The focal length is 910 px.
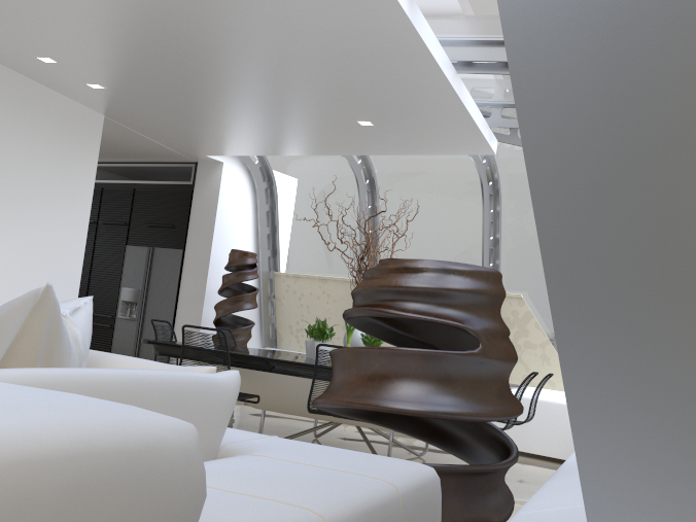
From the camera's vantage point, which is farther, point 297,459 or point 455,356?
point 455,356

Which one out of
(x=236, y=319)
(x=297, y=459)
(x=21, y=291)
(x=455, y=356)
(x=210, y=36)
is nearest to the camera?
(x=297, y=459)

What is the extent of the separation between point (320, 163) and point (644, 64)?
10812 mm

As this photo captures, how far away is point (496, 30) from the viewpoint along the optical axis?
6546 millimetres

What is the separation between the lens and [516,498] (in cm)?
654

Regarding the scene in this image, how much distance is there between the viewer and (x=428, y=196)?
34.8 feet

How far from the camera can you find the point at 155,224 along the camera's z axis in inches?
452

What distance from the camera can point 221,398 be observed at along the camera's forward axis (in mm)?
1862

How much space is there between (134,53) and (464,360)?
5.04 metres

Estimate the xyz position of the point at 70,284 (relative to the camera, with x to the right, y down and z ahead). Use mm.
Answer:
(-2769, 234, 8962)

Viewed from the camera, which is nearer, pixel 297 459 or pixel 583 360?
pixel 583 360

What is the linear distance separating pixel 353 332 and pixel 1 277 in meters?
3.17

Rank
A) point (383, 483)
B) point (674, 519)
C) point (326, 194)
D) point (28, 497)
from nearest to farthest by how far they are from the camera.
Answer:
point (674, 519) < point (28, 497) < point (383, 483) < point (326, 194)

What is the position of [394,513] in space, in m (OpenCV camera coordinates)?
(0.09, 0.50, 1.80)

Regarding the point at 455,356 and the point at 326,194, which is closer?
the point at 455,356

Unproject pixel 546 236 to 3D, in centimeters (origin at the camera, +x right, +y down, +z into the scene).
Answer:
(9, -1, 43)

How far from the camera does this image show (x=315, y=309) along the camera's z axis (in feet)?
38.1

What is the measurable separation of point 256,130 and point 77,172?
1.82m

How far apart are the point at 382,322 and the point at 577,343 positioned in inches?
108

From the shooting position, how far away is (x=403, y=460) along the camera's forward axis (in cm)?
221

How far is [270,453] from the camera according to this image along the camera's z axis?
2012 mm

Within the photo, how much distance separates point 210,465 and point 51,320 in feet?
1.39

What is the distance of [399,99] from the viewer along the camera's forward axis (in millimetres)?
7317
